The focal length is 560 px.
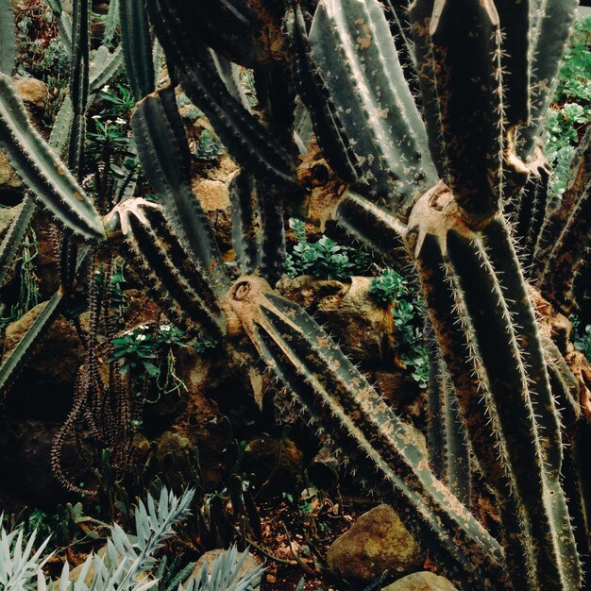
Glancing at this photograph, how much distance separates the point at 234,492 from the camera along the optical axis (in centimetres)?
227

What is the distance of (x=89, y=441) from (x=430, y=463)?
6.76 ft

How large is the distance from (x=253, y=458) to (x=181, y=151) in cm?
176

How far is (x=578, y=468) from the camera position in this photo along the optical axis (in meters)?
1.22

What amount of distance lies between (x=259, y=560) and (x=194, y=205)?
5.15 ft

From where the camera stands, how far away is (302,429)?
9.72ft

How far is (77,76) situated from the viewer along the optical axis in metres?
2.20

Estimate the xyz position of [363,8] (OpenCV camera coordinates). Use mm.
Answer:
(141, -601, 1174)

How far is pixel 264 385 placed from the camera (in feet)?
9.80

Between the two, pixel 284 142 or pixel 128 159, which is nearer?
pixel 284 142

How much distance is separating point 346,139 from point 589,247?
1.95 ft

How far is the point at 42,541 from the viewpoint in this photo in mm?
2646

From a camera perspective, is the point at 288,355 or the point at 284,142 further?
the point at 284,142

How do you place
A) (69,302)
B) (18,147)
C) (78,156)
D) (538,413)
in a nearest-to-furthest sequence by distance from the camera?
(538,413) → (18,147) → (78,156) → (69,302)

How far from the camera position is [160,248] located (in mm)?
1492

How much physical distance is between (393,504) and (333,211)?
0.68 metres

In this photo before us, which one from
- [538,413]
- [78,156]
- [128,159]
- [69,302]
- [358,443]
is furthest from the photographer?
[128,159]

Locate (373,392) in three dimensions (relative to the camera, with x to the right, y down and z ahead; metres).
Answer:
(0.18, 0.23, 1.31)

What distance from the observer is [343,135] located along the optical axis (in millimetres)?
1230

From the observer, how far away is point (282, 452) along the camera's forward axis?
2914 millimetres

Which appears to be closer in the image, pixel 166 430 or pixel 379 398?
pixel 379 398

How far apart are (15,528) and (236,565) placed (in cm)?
175

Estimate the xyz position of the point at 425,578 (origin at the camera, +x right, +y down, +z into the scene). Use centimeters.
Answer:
(44, 97, 191)
